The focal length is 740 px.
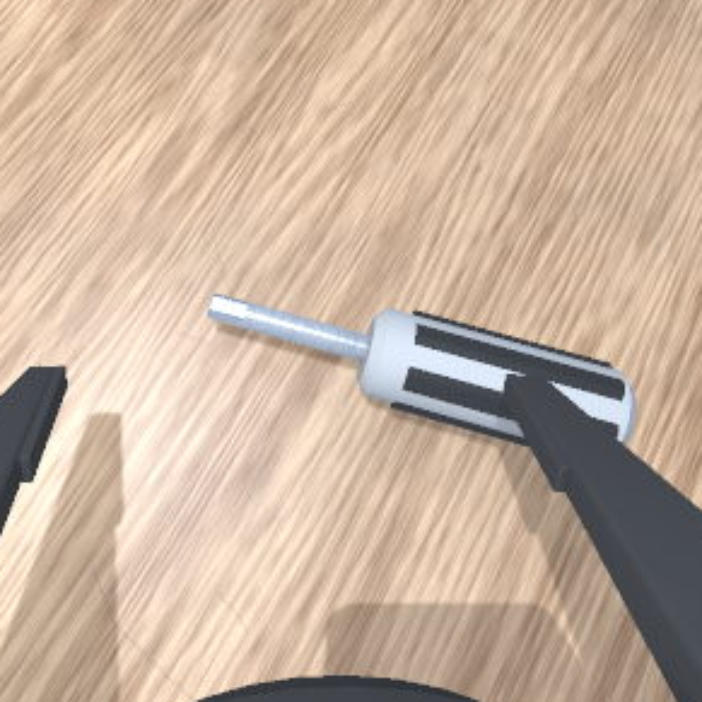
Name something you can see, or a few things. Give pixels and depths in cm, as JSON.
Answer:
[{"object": "screwdriver", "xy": [447, 367], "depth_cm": 19.3}]

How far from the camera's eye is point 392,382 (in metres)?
0.194

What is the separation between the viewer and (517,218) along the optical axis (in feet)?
0.764

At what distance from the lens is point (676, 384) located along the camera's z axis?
22.9 centimetres

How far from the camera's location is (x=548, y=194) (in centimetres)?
23.6

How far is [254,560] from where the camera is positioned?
200 millimetres

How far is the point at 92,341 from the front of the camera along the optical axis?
20.4cm
